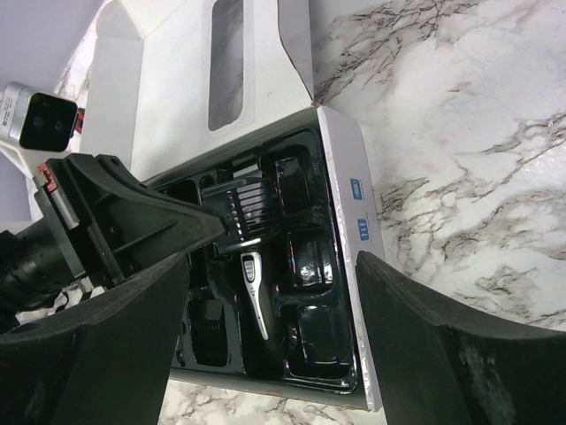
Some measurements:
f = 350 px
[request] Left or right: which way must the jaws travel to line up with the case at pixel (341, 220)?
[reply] Easy: right.
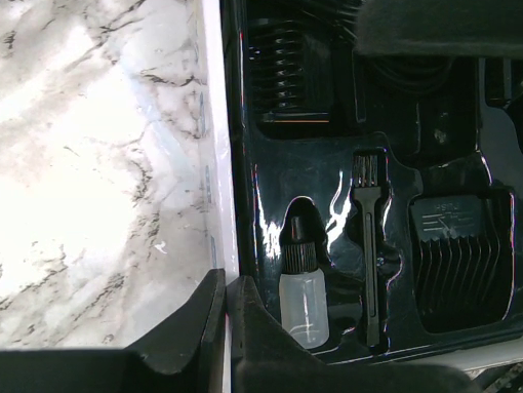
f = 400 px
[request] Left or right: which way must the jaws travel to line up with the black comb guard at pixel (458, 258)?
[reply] Easy: right.
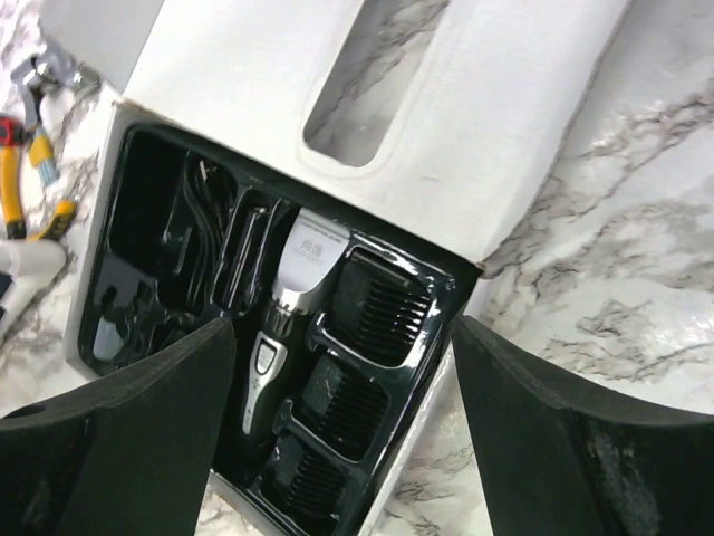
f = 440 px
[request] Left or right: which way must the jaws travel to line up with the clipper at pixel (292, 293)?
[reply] Easy: left.
